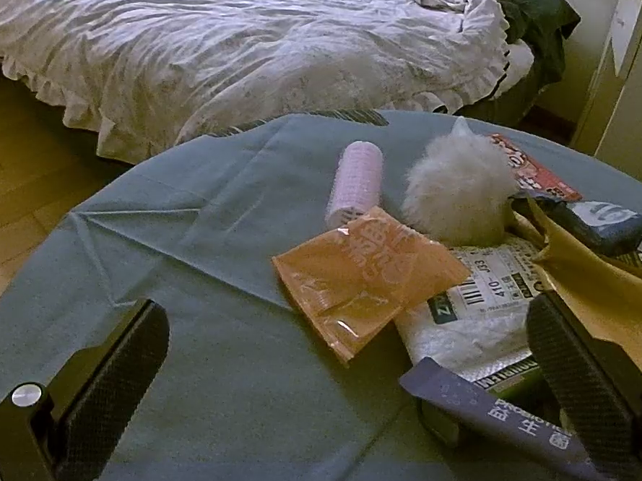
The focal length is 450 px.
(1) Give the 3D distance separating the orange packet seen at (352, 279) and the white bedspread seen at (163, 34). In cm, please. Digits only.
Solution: 70.3
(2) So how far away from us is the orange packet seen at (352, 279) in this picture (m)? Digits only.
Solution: 0.198
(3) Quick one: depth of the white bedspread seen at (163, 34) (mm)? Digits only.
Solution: 734
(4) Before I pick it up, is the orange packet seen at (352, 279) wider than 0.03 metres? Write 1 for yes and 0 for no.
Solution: 1
